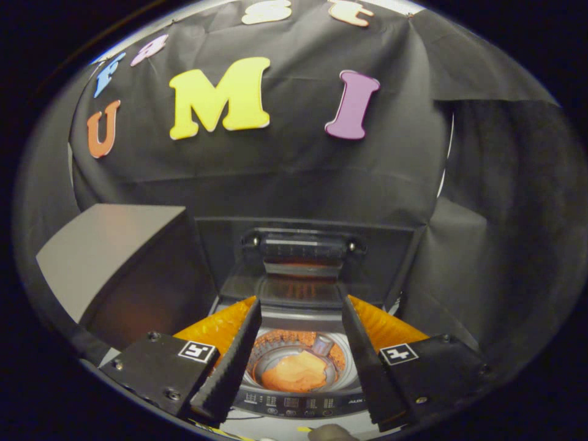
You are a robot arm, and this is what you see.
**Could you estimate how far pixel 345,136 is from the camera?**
587 mm

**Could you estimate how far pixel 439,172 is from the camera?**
510 mm

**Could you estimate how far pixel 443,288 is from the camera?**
490 mm

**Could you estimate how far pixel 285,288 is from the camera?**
357 mm

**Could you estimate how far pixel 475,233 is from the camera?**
399 mm

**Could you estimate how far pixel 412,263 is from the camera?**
660 mm

